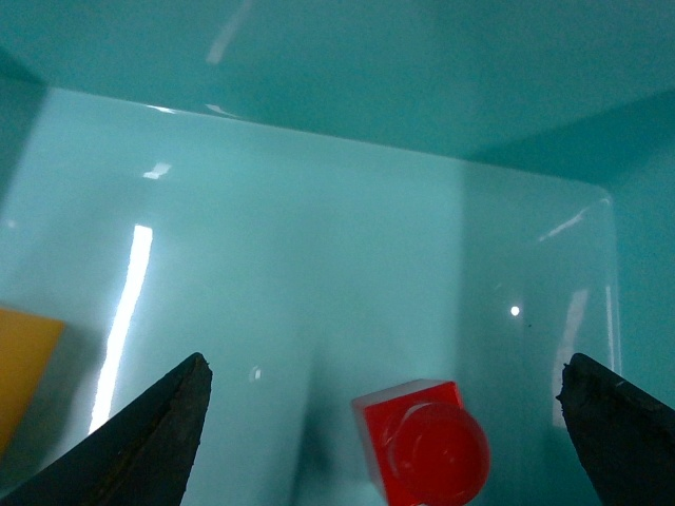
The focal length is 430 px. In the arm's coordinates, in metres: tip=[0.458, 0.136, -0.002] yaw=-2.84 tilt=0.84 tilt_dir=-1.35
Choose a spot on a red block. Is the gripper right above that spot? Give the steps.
Red block: at (423, 443)
Where the gripper would land: (350, 374)
Gap right in the picture ~ 0.014 m
Gap up in the picture ~ -0.020 m
Picture right, in the arm's axes = (cos(yaw), sin(yaw)) = (cos(-2.84), sin(-2.84)) = (-0.955, -0.297)
Picture up, in the arm's axes = (-sin(yaw), cos(yaw)) = (0.297, -0.955)
Move = gap right * picture right + gap up * picture up = 0.014 * (-0.955, -0.297) + (-0.020) * (0.297, -0.955) = (-0.019, 0.015) m
Target = tip + move = (0.458, 0.136) + (-0.019, 0.015) = (0.439, 0.151) m
Distance to move = sqrt((-0.019)**2 + 0.015**2) = 0.024 m
Lined up (within 0.02 m)? 0.024 >= 0.02, so no
